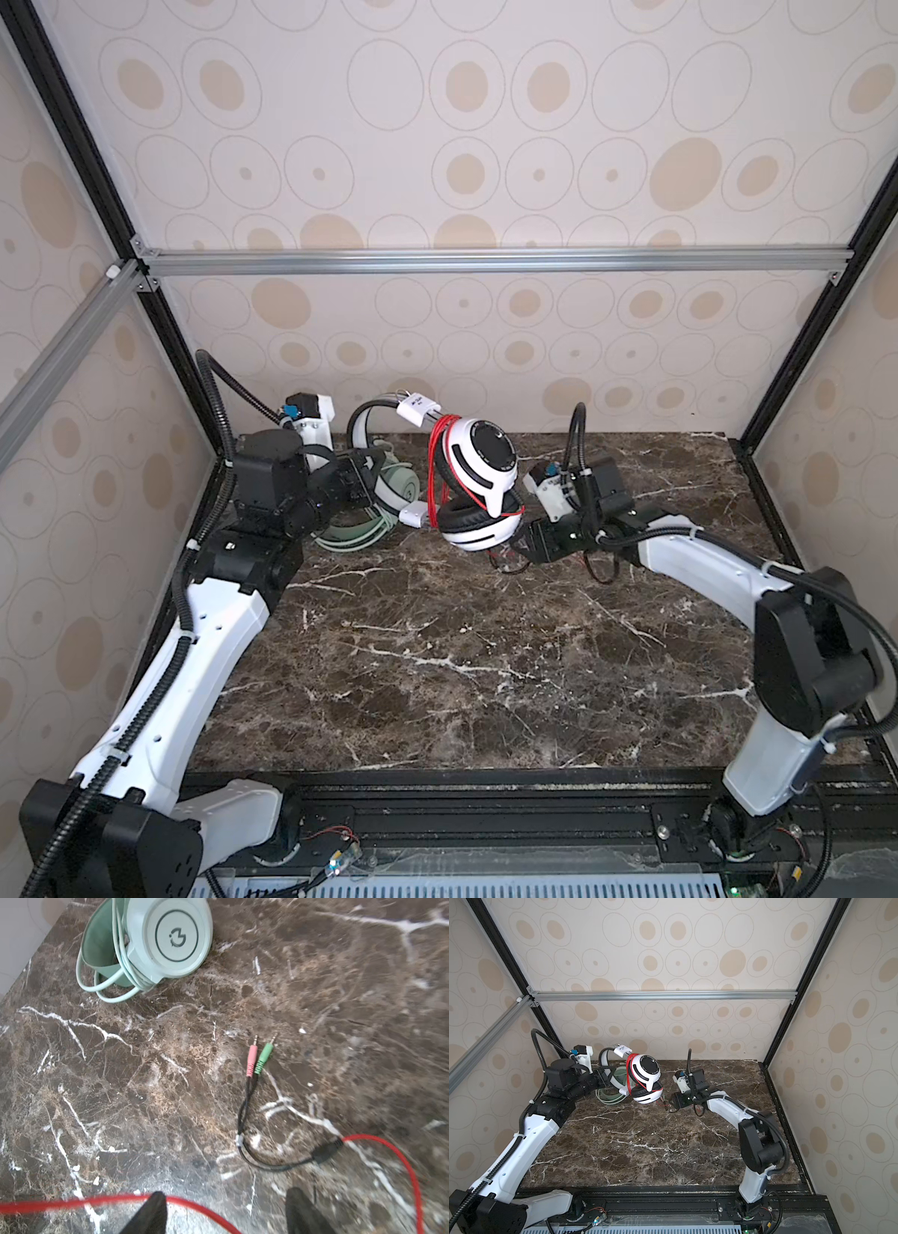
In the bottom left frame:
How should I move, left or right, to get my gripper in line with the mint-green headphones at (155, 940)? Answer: left
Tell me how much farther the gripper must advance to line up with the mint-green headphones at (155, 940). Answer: 21.5 centimeters
